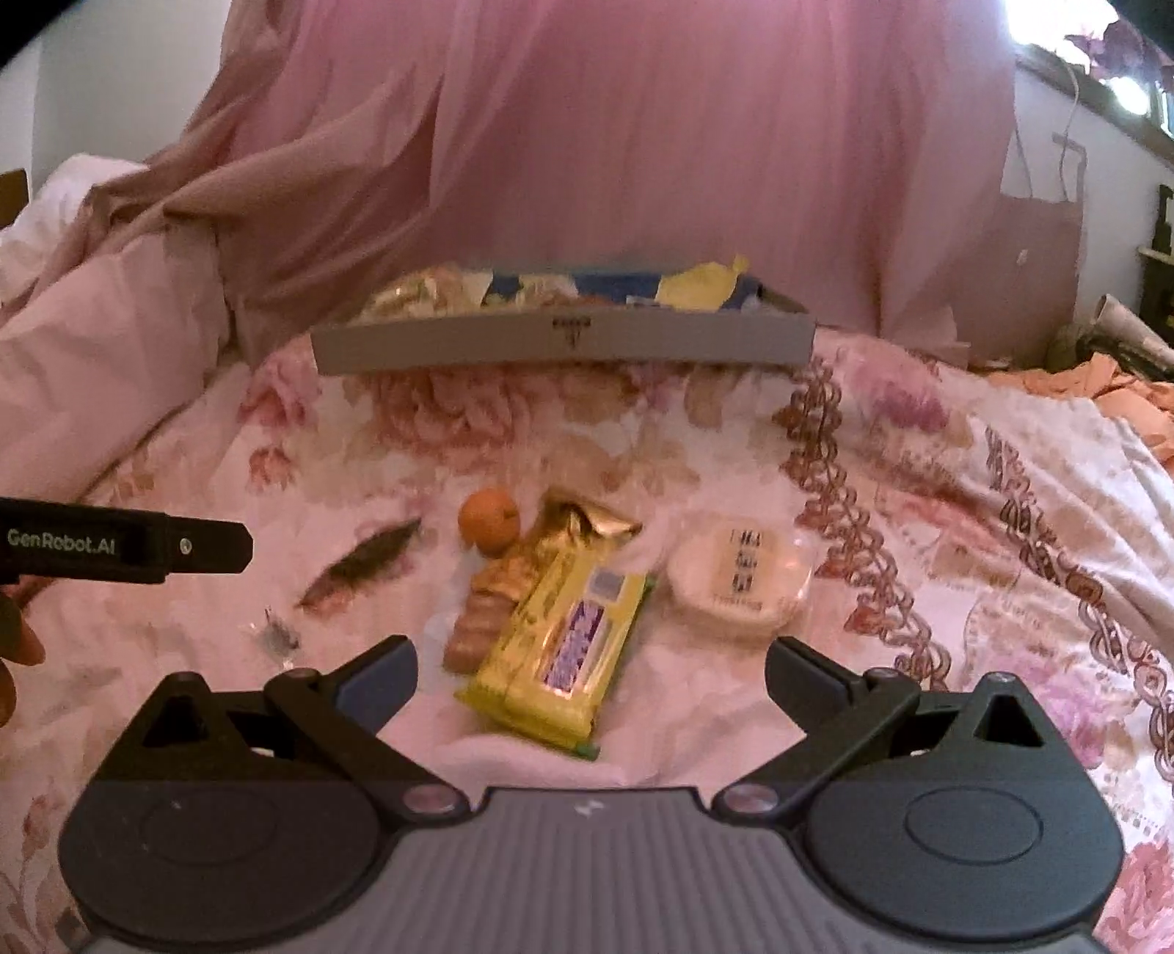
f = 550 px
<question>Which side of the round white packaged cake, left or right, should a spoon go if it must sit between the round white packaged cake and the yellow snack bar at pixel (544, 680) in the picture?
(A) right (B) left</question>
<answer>B</answer>
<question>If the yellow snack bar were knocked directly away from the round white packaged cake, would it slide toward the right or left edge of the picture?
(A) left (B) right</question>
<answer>A</answer>
